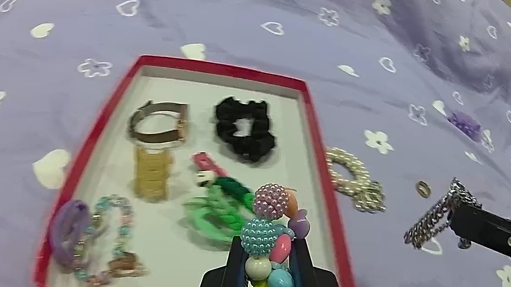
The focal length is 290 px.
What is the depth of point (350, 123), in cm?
36.8
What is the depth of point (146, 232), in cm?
20.0
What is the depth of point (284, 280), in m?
0.10
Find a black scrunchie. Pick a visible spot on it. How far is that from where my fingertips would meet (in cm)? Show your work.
Where the fingertips would meet: at (267, 248), depth ≈ 13.1 cm
Black scrunchie: at (253, 146), depth ≈ 26.9 cm
Forward = object depth - fingertip depth = 26.9 - 13.1 = 13.8 cm
Right of the fingertips ≈ -1.3 cm
Down from the fingertips ≈ -5.9 cm
Total distance = √(forward² + right² + down²) = √(13.8² + (-1.3)² + (-5.9)²) = 15.1 cm
